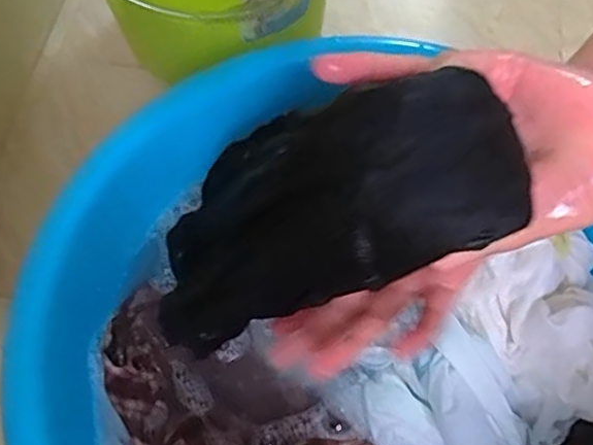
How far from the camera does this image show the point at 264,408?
0.530m

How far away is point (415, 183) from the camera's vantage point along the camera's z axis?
0.887 ft

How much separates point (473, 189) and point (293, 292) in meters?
0.114

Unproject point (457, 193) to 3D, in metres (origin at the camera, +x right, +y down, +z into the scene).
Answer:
(0.066, -0.012, 0.269)

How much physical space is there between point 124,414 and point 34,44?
481 millimetres

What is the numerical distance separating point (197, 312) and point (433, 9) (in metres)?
0.580

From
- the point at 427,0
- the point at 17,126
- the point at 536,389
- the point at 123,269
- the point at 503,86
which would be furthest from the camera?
the point at 427,0

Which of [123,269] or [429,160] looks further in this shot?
[123,269]

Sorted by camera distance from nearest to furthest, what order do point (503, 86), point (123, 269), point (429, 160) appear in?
point (429, 160), point (503, 86), point (123, 269)

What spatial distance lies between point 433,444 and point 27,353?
30.1cm

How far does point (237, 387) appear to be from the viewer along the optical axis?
53.7 cm

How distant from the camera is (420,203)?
0.272 metres

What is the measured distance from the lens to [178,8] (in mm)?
584

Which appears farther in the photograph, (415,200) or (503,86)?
(503,86)

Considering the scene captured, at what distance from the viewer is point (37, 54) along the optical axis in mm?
774

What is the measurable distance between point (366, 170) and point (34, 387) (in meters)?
0.310

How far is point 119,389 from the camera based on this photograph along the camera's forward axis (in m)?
0.503

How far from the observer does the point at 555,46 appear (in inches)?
29.75

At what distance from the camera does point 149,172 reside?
1.795 ft

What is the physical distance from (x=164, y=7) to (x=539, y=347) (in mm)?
425

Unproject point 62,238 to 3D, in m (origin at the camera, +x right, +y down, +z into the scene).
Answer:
(-0.176, 0.012, 0.492)

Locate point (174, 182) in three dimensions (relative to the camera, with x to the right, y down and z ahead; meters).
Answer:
(-0.108, -0.035, 0.580)

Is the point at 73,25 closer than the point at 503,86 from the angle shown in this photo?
No
